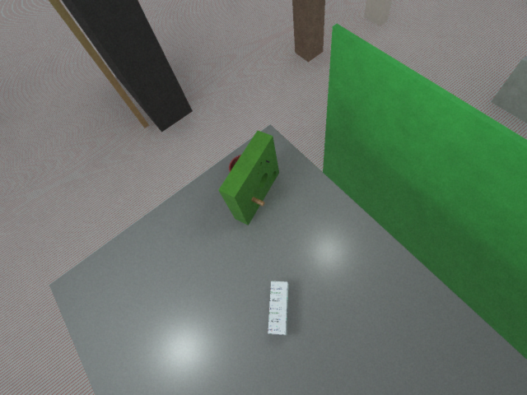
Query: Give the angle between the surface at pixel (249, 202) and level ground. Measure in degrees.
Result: Approx. 89°
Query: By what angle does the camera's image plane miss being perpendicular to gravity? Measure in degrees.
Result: Approx. 27°
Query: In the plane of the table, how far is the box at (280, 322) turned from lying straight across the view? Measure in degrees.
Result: Approx. 86°
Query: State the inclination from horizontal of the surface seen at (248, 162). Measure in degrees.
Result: Approx. 0°
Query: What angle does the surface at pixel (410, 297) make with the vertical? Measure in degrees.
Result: Approx. 90°
